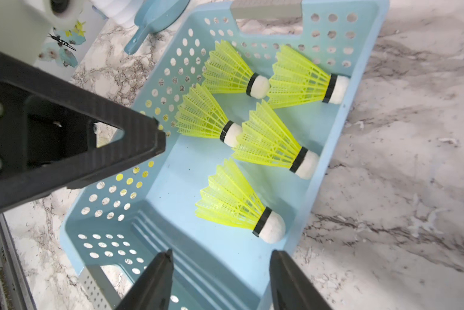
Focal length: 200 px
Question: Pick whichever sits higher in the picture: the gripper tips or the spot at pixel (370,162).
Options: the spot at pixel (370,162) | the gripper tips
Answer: the spot at pixel (370,162)

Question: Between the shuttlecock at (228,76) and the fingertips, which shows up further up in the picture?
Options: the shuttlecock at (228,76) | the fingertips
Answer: the shuttlecock at (228,76)

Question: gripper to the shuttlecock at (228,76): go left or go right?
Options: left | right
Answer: right

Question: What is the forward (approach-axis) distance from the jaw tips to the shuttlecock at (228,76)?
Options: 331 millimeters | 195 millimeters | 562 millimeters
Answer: 195 millimeters

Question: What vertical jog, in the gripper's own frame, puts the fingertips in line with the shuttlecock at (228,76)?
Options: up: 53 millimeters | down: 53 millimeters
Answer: up: 53 millimeters

